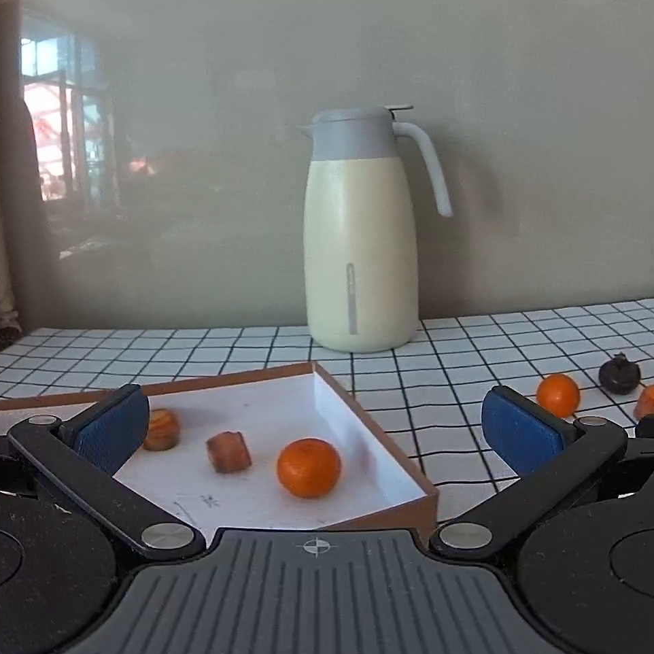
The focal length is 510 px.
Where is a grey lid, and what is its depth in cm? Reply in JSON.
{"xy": [354, 136], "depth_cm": 54.4}
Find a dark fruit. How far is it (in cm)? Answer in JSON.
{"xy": [618, 376], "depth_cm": 40.8}
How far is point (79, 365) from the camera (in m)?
0.569
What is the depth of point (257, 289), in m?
0.723
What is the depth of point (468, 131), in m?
0.667
